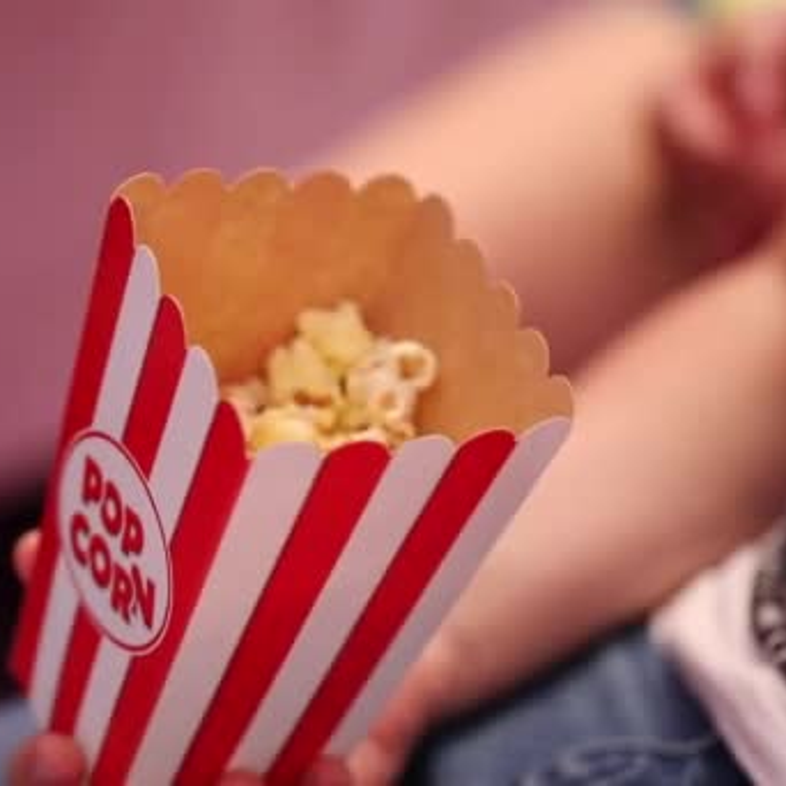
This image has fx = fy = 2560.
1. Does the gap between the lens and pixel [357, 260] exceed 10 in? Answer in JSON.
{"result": true}
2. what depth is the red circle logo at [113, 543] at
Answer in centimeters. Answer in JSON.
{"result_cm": 60.1}
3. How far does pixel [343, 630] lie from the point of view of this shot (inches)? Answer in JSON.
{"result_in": 23.9}
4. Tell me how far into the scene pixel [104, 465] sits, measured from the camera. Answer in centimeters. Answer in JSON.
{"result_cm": 59.8}
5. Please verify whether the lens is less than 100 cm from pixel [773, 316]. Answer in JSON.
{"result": true}
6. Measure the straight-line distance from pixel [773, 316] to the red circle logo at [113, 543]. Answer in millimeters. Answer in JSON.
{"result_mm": 229}
